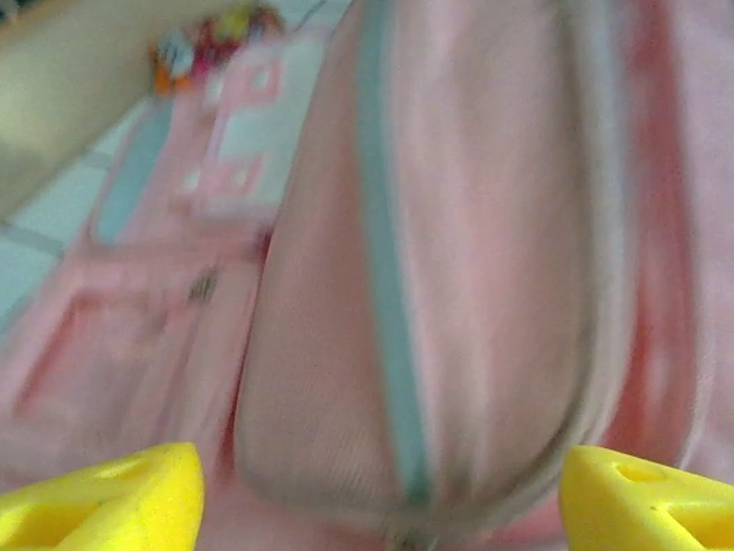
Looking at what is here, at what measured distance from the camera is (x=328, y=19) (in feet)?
1.980

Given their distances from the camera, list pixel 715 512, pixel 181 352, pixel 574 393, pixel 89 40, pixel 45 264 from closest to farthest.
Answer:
pixel 715 512 < pixel 574 393 < pixel 181 352 < pixel 45 264 < pixel 89 40

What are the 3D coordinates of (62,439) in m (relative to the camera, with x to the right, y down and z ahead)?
(-0.133, 0.071, 0.234)

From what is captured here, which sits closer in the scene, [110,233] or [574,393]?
[574,393]

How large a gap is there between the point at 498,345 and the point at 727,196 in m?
0.077

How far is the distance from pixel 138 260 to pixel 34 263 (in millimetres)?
208

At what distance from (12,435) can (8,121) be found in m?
0.372

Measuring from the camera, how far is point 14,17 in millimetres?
482

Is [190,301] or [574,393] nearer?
[574,393]

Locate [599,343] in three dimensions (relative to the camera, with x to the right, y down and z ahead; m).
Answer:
(0.049, 0.014, 0.112)

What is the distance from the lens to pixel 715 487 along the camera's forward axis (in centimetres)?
7.4

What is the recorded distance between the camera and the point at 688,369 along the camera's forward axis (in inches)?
5.26

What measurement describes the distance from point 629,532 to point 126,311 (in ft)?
0.822

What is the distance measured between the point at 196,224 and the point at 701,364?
23.6 cm

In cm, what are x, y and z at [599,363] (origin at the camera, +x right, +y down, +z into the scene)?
(4.8, 1.8, 11.1)

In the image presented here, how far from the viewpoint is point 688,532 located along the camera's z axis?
64 millimetres

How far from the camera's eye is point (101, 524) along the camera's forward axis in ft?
0.215

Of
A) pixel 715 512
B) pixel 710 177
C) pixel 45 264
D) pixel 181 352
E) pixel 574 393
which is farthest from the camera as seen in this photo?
pixel 45 264

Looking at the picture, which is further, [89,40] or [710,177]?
[89,40]

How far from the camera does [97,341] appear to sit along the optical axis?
0.262 m

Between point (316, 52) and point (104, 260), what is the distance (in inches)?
6.36

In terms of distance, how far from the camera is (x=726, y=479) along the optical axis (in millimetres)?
127

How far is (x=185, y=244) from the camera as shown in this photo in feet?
0.930
